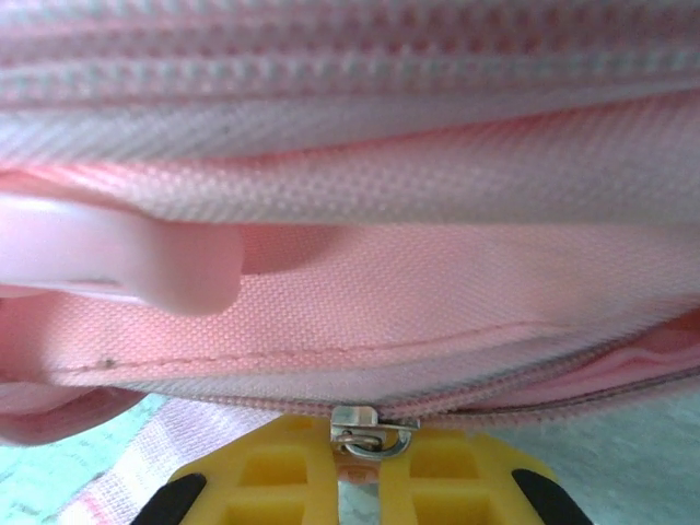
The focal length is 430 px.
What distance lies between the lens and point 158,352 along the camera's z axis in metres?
0.07

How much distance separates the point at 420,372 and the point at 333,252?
2.6 centimetres

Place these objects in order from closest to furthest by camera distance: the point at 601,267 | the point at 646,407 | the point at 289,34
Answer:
the point at 289,34 < the point at 601,267 < the point at 646,407

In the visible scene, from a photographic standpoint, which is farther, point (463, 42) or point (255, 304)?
point (255, 304)

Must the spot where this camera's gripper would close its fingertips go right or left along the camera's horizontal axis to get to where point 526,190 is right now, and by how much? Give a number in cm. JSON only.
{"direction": "right", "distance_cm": 2.0}

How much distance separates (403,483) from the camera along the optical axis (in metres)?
0.06

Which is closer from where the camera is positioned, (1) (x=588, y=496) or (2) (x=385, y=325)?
(2) (x=385, y=325)

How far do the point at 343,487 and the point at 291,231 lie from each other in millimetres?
73

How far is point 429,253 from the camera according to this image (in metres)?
0.07

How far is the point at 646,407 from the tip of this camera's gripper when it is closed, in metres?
0.07

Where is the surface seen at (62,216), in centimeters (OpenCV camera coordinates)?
(-3.4, -0.6, 5.0)

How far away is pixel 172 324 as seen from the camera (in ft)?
0.23

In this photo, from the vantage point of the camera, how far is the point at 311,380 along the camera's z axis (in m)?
0.07

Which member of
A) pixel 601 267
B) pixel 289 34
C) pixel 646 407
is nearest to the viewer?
pixel 289 34

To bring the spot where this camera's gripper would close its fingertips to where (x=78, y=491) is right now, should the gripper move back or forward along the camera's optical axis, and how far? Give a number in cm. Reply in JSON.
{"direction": "forward", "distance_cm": 3.3}

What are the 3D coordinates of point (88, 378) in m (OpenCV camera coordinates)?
(-0.044, 0.020, 0.071)

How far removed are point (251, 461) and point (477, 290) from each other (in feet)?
0.15

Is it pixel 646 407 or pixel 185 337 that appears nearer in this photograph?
pixel 185 337

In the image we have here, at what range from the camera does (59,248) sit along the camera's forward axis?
2.02 inches

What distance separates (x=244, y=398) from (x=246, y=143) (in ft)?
0.16

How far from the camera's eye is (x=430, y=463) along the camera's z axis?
7.2cm

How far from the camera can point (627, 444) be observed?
0.311 feet

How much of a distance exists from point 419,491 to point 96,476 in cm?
11.1

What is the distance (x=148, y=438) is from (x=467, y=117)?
12.2 cm

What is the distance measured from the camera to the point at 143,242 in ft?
0.17

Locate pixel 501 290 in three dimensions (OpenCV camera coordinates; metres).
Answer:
(0.025, 0.005, 0.071)

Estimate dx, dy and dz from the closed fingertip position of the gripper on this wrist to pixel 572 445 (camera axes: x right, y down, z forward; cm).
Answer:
(5.0, 0.7, 0.4)
